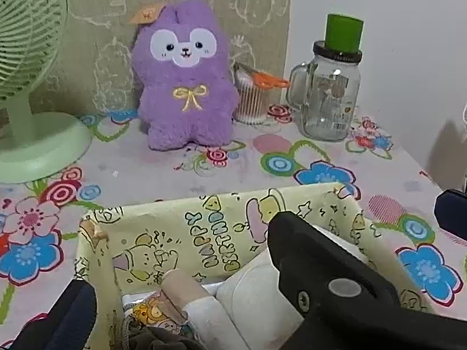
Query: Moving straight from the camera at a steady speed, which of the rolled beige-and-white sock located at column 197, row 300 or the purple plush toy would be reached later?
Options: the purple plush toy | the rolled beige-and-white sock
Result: the purple plush toy
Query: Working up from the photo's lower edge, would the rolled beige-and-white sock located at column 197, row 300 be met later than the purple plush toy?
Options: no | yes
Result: no
